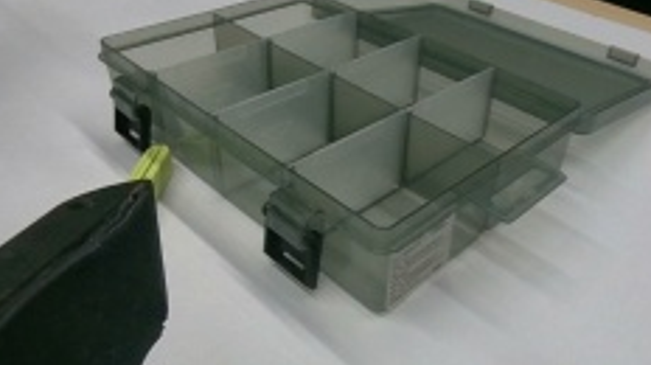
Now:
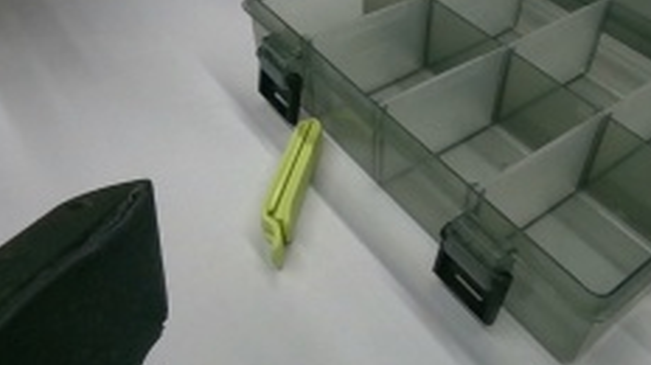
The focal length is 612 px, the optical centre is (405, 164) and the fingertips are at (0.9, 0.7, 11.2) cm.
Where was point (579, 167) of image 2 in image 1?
[394, 162]
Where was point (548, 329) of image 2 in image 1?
[361, 285]
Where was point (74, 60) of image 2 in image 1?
out of view
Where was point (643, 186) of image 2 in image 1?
[446, 174]
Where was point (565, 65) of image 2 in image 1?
[391, 91]
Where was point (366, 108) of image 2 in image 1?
[201, 120]
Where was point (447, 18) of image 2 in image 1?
[285, 58]
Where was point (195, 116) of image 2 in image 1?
[51, 157]
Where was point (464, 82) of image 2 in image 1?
[293, 100]
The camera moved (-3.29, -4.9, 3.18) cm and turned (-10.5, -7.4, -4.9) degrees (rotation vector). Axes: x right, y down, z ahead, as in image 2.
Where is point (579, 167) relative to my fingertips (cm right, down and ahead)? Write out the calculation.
Same point in image 1: (394, 162)
Lens distortion: small
Corrected for the turn = (394, 162) rotated by (10.5, 7.4, 4.9) degrees = (479, 51)
Disparity in y = 51 − 167 = -116 px
Pixels from centre = 51 − 164 = -113 px
Depth = (focal length × move down − pixels from centre × move ahead) ÷ disparity = (612 × (-4.9) − (-113) × 3.18) ÷ (-116) = (-2998.8 − (-359.34)) ÷ (-116) = -2639.46 ÷ (-116) = 22.8 cm
Right of the camera = (x − centre x) × depth ÷ focal length = (579 − 405) × 22.8 ÷ 612 = 6.5 cm
Down from the camera = (y − centre y) × depth ÷ focal length = (167 − 164) × 22.8 ÷ 612 = 0.1 cm
From the fingertips = (right, down, depth) − fingertips = (6.5, 0.1, 22.8) − (0.9, 0.7, 11.2) = (5.6, -0.6, 11.6) cm
Is that point where the fingertips would close? no
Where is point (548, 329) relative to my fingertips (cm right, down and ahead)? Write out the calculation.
Same point in image 1: (361, 285)
Lens distortion: small
Corrected for the turn = (361, 285) rotated by (10.5, 7.4, 4.9) degrees = (435, 170)
Disparity in y = 170 − 329 = -159 px
Pixels from centre = 170 − 164 = 6 px
Depth = (focal length × move down − pixels from centre × move ahead) ÷ disparity = (612 × (-4.9) − 6 × 3.18) ÷ (-159) = (-2998.8 − 19.08) ÷ (-159) = -3017.88 ÷ (-159) = 19.0 cm
Right of the camera = (x − centre x) × depth ÷ focal length = (548 − 405) × 19.0 ÷ 612 = 4.4 cm
Down from the camera = (y − centre y) × depth ÷ focal length = (329 − 164) × 19.0 ÷ 612 = 5.1 cm
From the fingertips = (right, down, depth) − fingertips = (4.4, 5.1, 19.0) − (0.9, 0.7, 11.2) = (3.5, 4.4, 7.8) cm
Is that point where the fingertips would close? no
